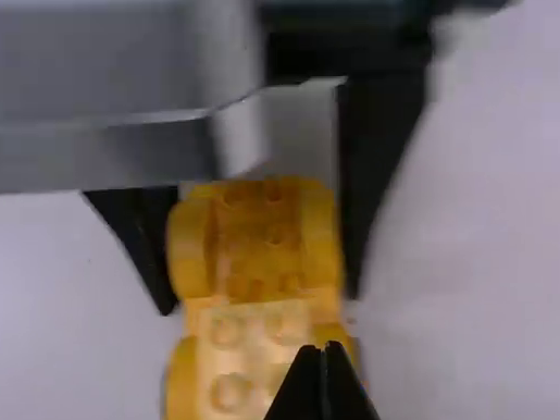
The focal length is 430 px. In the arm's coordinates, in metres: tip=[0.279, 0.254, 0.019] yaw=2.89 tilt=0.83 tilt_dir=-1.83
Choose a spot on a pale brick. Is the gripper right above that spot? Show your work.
Pale brick: at (235, 382)
Going straight down, the gripper lands at: (320, 368)
Offset right in the image ≈ -0.024 m
Offset up in the image ≈ -0.002 m
Image right, in the arm's axes = (cos(yaw), sin(yaw)) = (cos(2.89), sin(2.89)) = (-0.969, 0.249)
Image up, in the arm's axes = (-sin(yaw), cos(yaw)) = (-0.249, -0.969)
Move = offset right * image right + offset up * image up = -0.024 * (-0.969, 0.249) + (-0.002) * (-0.249, -0.969) = (0.024, -0.004) m
Goal = tip + move = (0.279, 0.254) + (0.024, -0.004) = (0.303, 0.250) m
Length of the move = sqrt(0.024^2 + (-0.004)^2) = 0.024 m
Lined up (within 0.02 m)? 0.024 >= 0.02, so no
